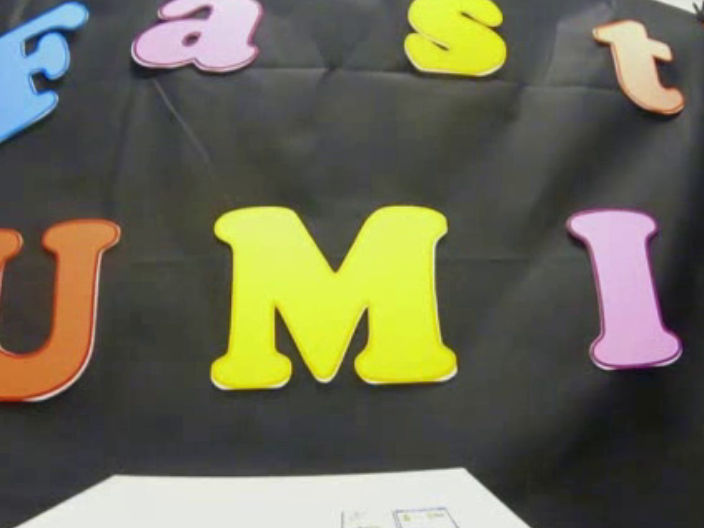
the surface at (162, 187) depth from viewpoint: 0.761 metres.
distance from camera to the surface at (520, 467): 0.661 metres.
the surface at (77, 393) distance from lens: 0.643 metres.
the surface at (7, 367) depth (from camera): 0.636 metres.
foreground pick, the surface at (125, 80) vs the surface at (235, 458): The surface at (235, 458).
